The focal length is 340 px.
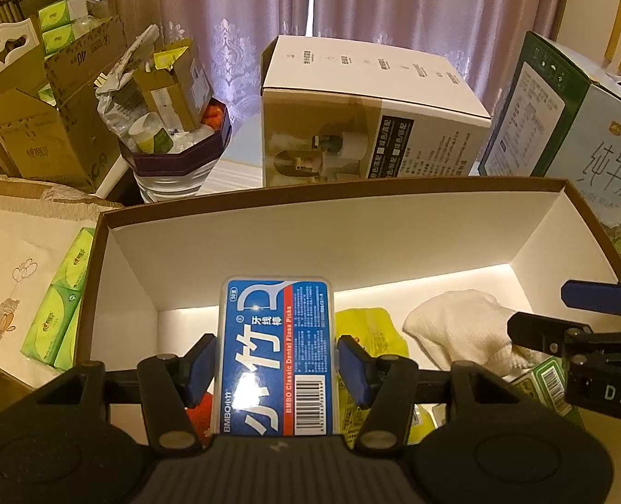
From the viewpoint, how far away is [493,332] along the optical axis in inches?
8.28

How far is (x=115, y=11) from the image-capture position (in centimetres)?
99.9

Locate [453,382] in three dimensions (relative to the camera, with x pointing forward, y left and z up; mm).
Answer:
(83, -39, -35)

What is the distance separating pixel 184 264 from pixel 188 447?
170 mm

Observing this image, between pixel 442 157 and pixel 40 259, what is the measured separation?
787 mm

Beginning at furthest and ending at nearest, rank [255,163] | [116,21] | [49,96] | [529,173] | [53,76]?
[116,21] → [49,96] → [53,76] → [255,163] → [529,173]

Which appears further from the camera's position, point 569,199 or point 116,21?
point 116,21

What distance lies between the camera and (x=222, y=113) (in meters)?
0.852

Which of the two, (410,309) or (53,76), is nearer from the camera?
(410,309)

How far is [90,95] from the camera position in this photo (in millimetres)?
681

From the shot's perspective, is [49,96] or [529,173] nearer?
[529,173]

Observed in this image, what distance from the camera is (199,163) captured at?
801mm

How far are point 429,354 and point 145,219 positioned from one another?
222 millimetres

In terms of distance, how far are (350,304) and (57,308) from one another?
1.507 ft

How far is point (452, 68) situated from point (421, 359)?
0.273m

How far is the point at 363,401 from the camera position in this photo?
0.351 feet

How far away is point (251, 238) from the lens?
20.6 centimetres

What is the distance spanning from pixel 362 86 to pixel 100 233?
0.205 meters

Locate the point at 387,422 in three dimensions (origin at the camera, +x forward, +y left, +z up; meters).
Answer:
(0.068, -0.018, -0.037)

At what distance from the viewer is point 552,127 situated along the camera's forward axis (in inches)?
9.24

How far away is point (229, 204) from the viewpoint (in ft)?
0.595

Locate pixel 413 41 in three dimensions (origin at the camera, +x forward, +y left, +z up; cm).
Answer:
(102.2, -38.3, 74.8)

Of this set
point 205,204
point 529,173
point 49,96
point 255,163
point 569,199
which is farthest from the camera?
point 49,96
